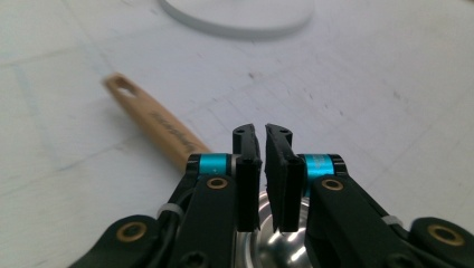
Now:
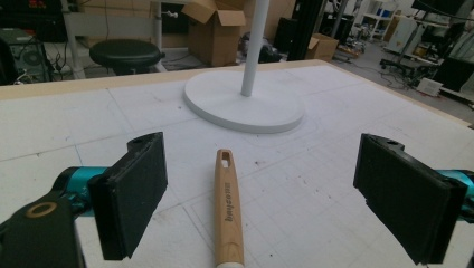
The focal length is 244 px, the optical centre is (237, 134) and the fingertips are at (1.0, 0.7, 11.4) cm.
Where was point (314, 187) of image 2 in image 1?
[323, 102]
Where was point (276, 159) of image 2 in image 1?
[276, 70]
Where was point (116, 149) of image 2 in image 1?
[71, 67]
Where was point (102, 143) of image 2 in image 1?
[53, 61]
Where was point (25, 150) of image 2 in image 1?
out of view
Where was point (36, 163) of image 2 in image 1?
out of view
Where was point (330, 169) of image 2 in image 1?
[343, 80]
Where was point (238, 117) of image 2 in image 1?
[229, 20]
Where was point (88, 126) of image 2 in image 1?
[33, 40]
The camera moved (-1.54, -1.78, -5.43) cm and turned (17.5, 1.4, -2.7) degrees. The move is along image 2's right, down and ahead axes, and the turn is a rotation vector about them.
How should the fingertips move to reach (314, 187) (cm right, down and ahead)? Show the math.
Same point in image 1: (323, 102)
Lens distortion: small
Corrected for the turn = (323, 102) rotated by (-17.5, -1.4, 2.7) degrees = (317, 181)
Parallax in y = 181 - 187 = -6 px, too small to triangulate
Depth ≈ 27.7 cm
Right of the camera ≈ 8.9 cm
Down from the camera ≈ 6.1 cm
From the fingertips = (right, down, depth) - fingertips = (8.9, 6.1, 27.7) - (1.0, 0.7, 11.4) = (7.9, 5.4, 16.3) cm
If I closed now, would that point be between the fingertips? no
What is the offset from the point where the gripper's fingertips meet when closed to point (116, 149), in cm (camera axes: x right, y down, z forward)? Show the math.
Same point in image 1: (71, 67)
Lens distortion: small
Corrected for the turn = (71, 67) rotated by (-17.5, -1.4, 2.7) degrees = (71, 135)
Parallax in x = 71 - 116 = -45 px
Pixels from centre = 71 - 237 = -166 px
Depth = (focal length * move right - pixels from centre * move ahead) / parallax = (244 * (-1.54) - (-166) * (-5.43)) / (-45) = (-375.76 - 901.38) / (-45) = -1277.14 / (-45) = 28.4 cm
Right of the camera = (x - centre x) * depth / focal length = (116 - 237) * 28.4 / 244 = -14.1 cm
Down from the camera = (y - centre y) * depth / focal length = (149 - 134) * 28.4 / 244 = 1.7 cm
From the fingertips = (right, down, depth) - fingertips = (-14.1, 1.7, 28.4) - (1.0, 0.7, 11.4) = (-15.1, 1.0, 17.0) cm
If I closed now, would that point be between the fingertips? no
